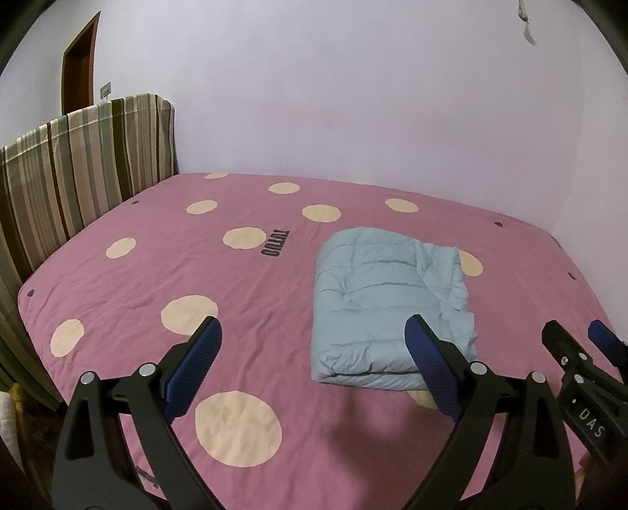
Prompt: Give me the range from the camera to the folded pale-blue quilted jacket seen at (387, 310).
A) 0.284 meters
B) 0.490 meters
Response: A

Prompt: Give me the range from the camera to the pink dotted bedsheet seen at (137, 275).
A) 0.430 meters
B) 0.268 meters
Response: A

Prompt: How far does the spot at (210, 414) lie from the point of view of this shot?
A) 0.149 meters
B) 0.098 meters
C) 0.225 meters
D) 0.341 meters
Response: C

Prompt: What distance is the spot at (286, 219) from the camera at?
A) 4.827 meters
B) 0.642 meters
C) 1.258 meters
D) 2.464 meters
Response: B

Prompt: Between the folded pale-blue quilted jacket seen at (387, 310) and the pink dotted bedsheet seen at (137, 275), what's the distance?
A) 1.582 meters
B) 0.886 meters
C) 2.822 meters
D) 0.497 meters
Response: D

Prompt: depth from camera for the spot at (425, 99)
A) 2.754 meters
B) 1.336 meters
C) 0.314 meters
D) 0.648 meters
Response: D

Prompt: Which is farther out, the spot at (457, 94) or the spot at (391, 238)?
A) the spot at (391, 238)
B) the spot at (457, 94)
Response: B

